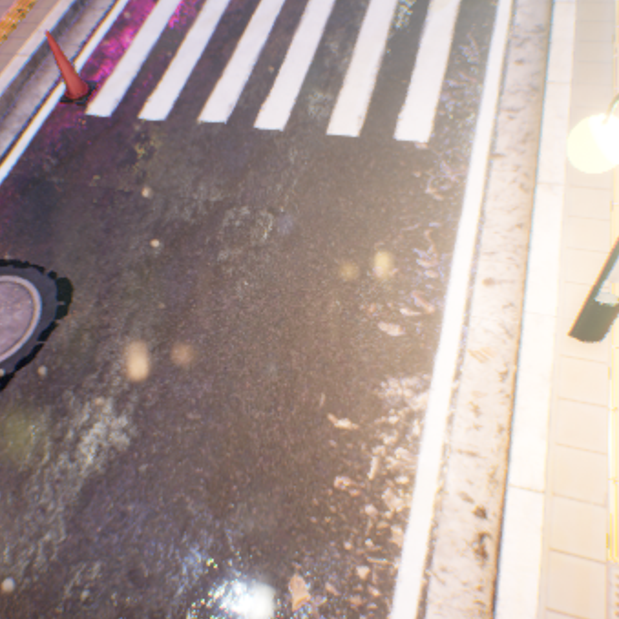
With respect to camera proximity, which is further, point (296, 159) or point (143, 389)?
point (296, 159)

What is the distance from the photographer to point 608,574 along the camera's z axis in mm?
3637

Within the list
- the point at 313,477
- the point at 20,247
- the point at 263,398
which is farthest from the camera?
the point at 20,247

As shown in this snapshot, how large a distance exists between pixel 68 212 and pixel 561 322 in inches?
191

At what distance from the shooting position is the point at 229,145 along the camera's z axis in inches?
250

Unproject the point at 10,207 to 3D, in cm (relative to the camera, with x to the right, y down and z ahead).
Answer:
(-330, -112, 622)

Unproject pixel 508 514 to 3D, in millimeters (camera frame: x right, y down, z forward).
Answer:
(1275, 1323, 3870)

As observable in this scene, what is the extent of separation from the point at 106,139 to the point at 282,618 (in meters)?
5.34

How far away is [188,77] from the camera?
7.09 metres

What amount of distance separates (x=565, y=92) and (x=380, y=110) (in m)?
1.81

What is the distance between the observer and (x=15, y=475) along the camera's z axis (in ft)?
15.0

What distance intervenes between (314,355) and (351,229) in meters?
1.37

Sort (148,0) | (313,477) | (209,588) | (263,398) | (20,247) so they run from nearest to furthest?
1. (209,588)
2. (313,477)
3. (263,398)
4. (20,247)
5. (148,0)

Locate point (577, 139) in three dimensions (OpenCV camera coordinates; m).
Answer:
(1.32, -0.84, 2.97)

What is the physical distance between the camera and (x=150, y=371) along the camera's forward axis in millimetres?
4947

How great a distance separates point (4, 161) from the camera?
665 centimetres

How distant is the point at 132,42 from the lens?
25.1 feet

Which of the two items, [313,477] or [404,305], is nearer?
[313,477]

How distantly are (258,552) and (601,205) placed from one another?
13.0 ft

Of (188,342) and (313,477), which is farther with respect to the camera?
(188,342)

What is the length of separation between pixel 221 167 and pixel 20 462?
3473 mm

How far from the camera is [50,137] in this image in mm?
6783

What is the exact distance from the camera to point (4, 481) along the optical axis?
4.55 metres
